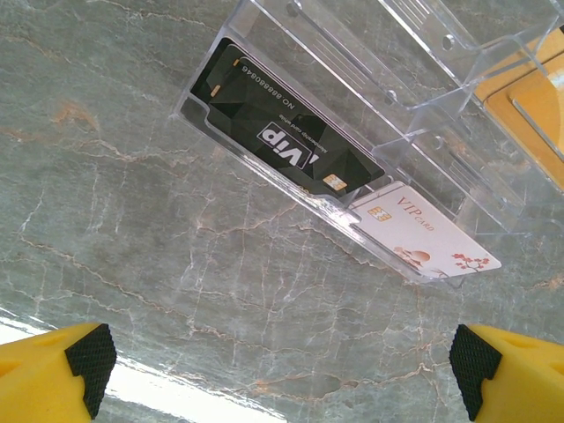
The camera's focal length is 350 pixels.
> Distance, the pale card near (423, 233) to the black card near (282, 141)? Round it.
Roughly 0.10 meters
> Tell me how far into the scene the pale card near (423, 233) sits, measured from the camera. Round it.
Roughly 0.20 meters
> Tell me the distance from the viewpoint to point (37, 281). Round it.
Roughly 0.16 meters
